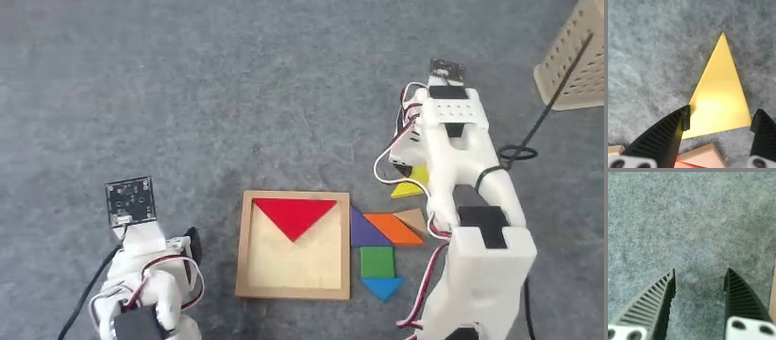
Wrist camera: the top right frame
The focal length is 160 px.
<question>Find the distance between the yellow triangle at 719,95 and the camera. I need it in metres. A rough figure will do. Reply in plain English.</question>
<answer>In this image, the depth of the yellow triangle at 719,95 is roughly 0.11 m.</answer>
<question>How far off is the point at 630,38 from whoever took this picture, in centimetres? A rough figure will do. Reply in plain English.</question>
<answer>The range from the camera to the point at 630,38 is 11 cm.</answer>
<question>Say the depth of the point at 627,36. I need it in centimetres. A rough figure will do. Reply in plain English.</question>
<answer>In this image, the depth of the point at 627,36 is roughly 11 cm.</answer>
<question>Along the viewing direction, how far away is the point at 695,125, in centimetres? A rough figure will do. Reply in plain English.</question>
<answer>Relative to the camera, the point at 695,125 sits at a depth of 13 cm.</answer>
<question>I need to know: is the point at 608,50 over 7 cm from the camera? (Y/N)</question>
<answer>Y</answer>
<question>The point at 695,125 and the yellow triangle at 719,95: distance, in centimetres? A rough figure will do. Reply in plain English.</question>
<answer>The distance of the point at 695,125 from the yellow triangle at 719,95 is about 3 cm.</answer>
